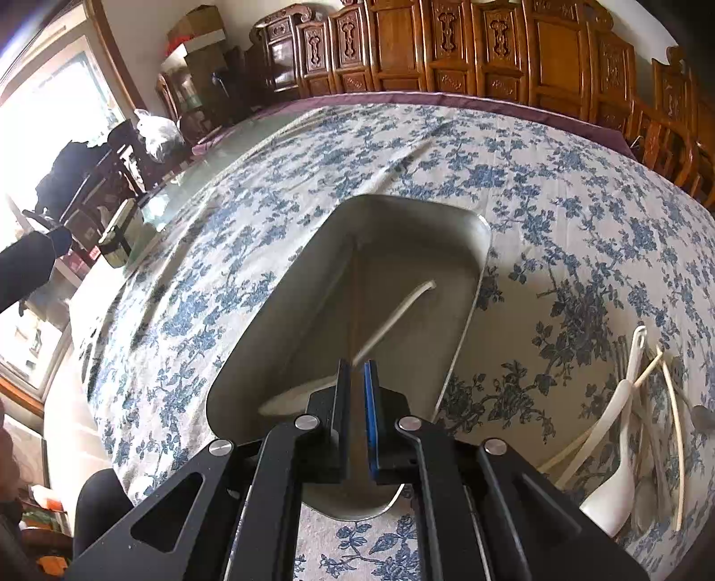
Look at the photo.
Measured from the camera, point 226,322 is 0.243 meters away.
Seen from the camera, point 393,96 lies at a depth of 0.896 meters.
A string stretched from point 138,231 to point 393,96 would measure 1.037 meters.
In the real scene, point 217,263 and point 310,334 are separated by 0.172 meters, point to point.
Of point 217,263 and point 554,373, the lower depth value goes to point 554,373.
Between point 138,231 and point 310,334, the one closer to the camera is point 310,334.
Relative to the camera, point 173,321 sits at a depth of 0.263 meters.
